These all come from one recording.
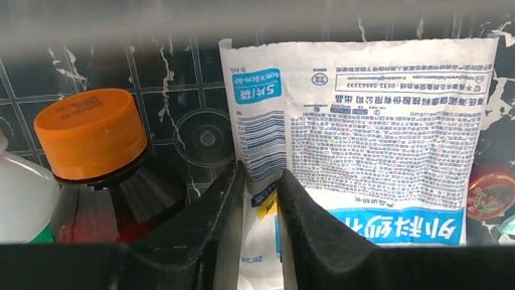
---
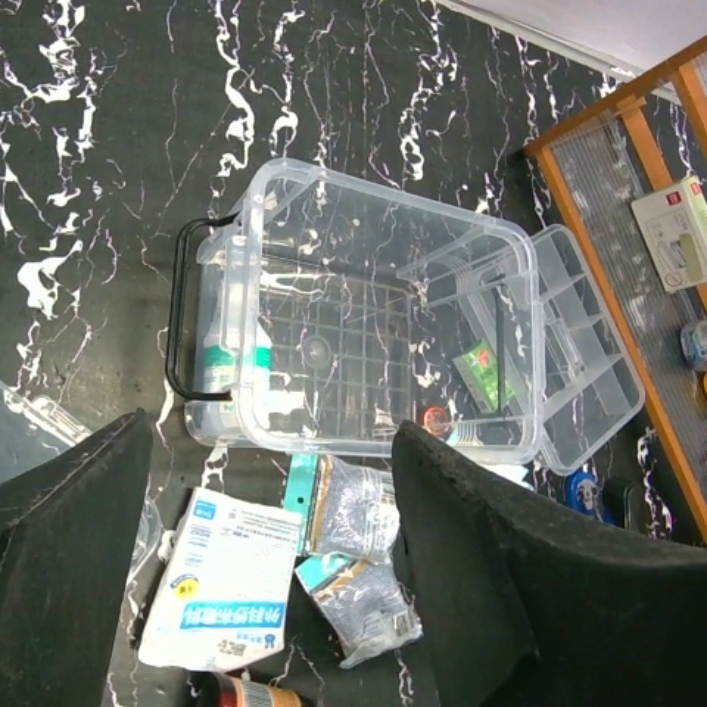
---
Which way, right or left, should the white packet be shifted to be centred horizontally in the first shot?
Left.
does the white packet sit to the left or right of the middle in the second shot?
Left.
